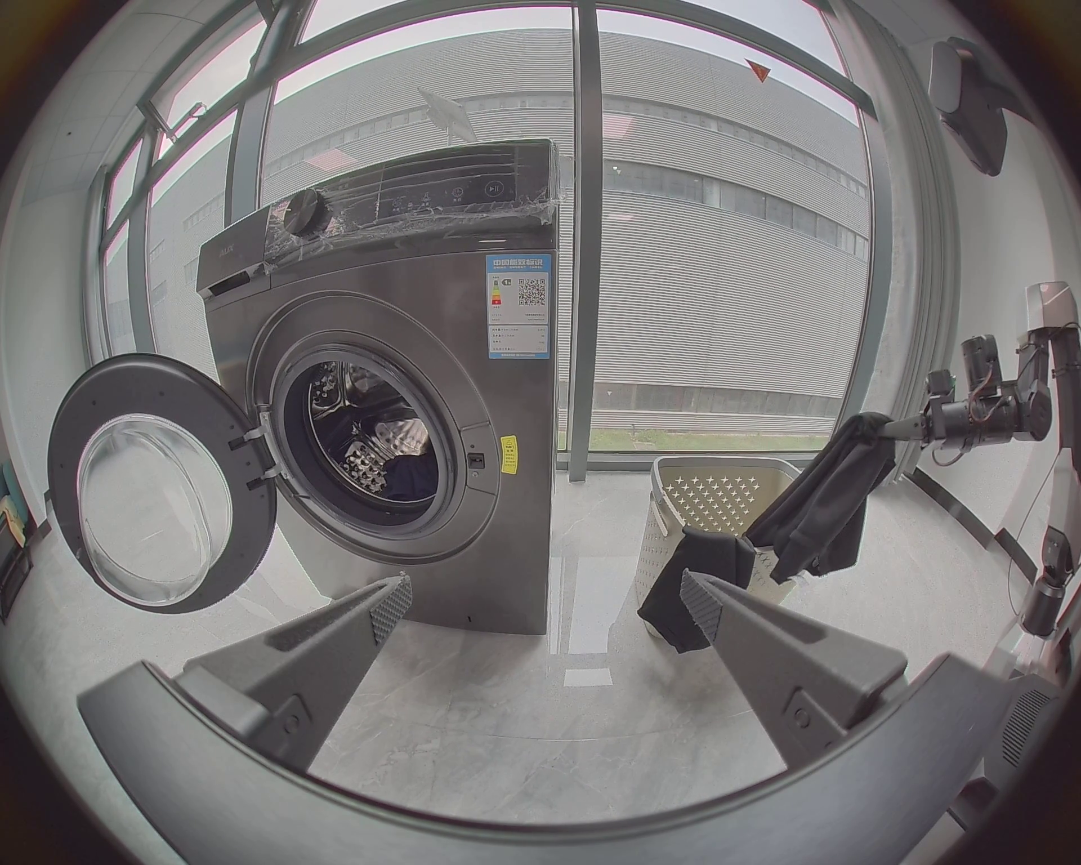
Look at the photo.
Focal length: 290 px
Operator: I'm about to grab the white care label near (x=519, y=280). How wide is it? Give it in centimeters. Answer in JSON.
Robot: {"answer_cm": 6}
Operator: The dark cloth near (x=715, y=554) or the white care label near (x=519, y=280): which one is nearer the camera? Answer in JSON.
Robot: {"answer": "white care label"}
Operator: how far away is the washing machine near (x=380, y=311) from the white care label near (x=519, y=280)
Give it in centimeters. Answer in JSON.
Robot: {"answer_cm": 17}
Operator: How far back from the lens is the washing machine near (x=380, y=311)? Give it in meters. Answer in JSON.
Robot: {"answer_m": 0.30}
